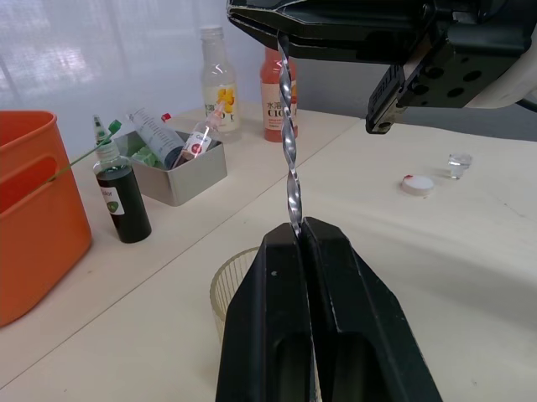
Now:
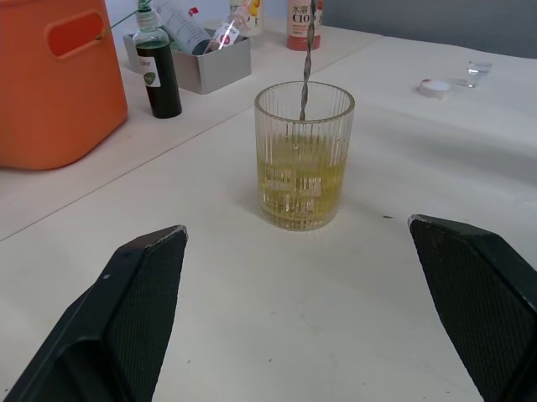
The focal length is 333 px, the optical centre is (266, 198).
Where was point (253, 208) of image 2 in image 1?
hidden
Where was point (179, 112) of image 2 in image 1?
[149, 233]
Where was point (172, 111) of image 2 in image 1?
[140, 234]
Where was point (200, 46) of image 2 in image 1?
[172, 153]
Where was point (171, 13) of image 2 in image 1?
[144, 121]
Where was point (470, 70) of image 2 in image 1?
[451, 163]
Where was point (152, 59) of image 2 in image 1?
[113, 189]
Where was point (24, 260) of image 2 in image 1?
out of view
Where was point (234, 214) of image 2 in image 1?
[201, 391]
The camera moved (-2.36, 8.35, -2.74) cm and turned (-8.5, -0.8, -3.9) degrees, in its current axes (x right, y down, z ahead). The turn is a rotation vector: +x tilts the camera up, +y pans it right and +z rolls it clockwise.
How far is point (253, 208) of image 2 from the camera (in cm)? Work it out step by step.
In image 1: hidden, so can't triangulate
Estimated depth ≈ 28.0 cm
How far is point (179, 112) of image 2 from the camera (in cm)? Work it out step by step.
In image 1: (149, 233)
Lens distortion: small
Corrected for the turn = (149, 233) rotated by (8.5, 0.8, 3.9) degrees = (154, 176)
Disparity in y = 176 − 112 = 64 px
Pixels from centre = 176 − 198 = -22 px
Depth = (focal length × move down − pixels from centre × move ahead) ÷ disparity = (333 × 8.35 − (-22) × (-2.74)) ÷ 64 = (2780.55 − 60.28) ÷ 64 = 2720.27 ÷ 64 = 42.5 cm
